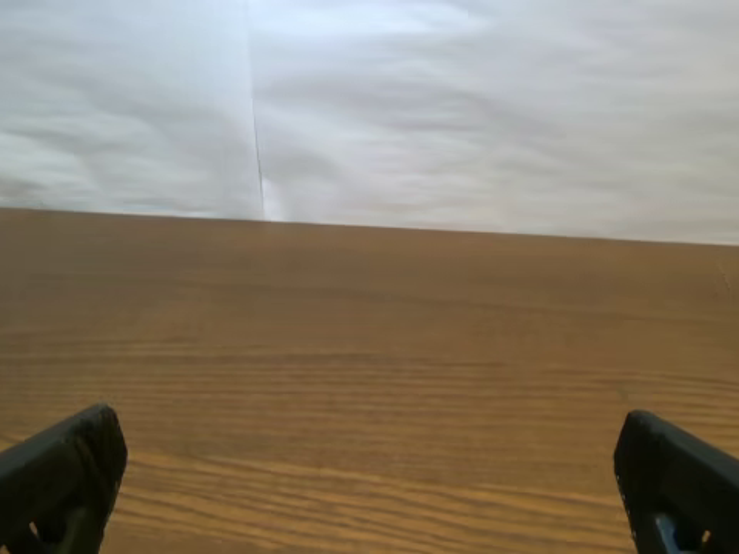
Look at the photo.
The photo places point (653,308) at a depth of 18.9in.
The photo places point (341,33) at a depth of 21.8in.
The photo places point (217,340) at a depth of 17.3in.
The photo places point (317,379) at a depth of 15.5in.
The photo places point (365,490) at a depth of 11.9in.
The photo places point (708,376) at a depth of 15.5in.
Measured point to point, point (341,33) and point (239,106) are 5.9in apart.
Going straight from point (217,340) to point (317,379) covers 4.2in.
